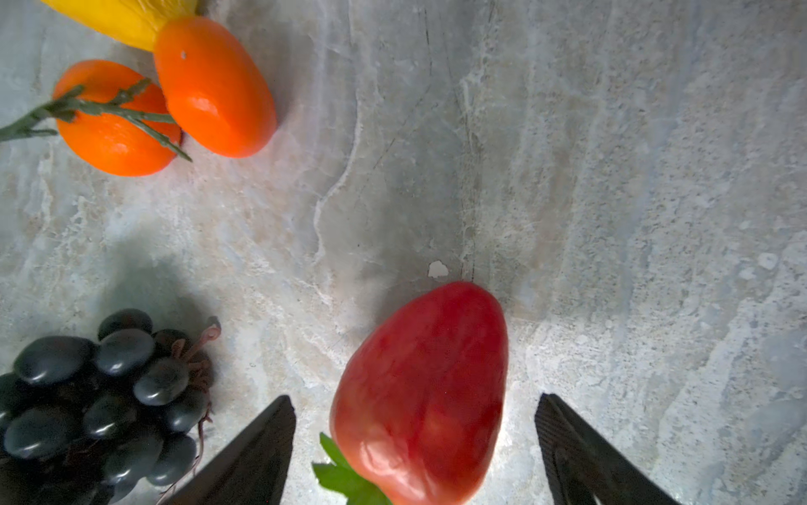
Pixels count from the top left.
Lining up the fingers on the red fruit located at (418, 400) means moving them 0.2 cm to the right and 1.4 cm up.
